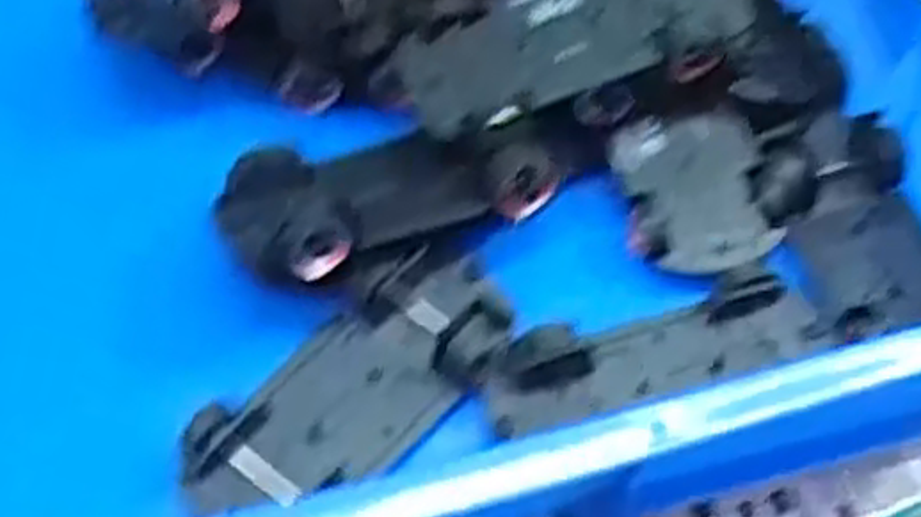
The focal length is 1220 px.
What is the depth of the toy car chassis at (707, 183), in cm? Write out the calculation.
Edges: (670, 117), (715, 275)
Physical size ≈ 6.4 cm
Size in pixels = √((715 − 670)² + (275 − 117)²) = 164 px
Distance = focal length × physical size ÷ size in pixels = 1220 × 6.4 ÷ 164 = 47.6 cm
